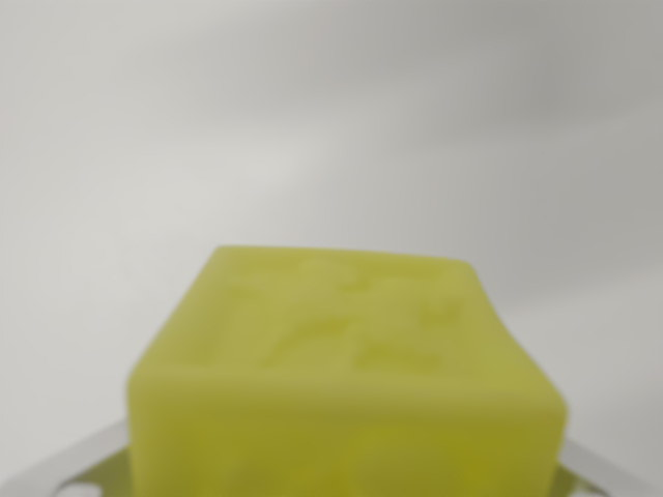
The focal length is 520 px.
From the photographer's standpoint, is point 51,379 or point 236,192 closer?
point 236,192

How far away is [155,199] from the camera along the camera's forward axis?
31.1 centimetres

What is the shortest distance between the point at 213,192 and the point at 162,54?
7.9 cm

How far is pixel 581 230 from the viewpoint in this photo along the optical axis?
0.315 metres

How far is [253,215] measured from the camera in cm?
31.3

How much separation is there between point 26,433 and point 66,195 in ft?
0.578

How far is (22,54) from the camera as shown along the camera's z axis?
287mm

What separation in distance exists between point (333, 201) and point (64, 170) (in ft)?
0.513

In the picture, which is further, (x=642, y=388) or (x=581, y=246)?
(x=642, y=388)

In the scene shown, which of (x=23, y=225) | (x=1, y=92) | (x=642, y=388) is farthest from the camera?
(x=642, y=388)

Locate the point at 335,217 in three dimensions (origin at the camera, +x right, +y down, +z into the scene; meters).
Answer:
(-0.003, -0.019, 0.313)

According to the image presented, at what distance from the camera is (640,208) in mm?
310

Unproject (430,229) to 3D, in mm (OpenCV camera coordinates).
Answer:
(54, -12, 315)

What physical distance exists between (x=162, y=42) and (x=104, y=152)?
2.79 inches

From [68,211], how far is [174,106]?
0.092 metres

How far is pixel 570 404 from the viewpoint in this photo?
35.1 cm

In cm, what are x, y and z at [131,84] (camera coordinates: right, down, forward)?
(-11.5, -9.1, 29.1)

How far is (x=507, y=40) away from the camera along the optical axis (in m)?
0.283

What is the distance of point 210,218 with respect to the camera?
0.314 m

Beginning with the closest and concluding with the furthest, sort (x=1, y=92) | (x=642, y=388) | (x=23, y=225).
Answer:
1. (x=1, y=92)
2. (x=23, y=225)
3. (x=642, y=388)

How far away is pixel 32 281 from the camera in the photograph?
32.8 cm

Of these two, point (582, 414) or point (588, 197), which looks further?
point (582, 414)

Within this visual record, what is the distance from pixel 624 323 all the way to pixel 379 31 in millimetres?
233
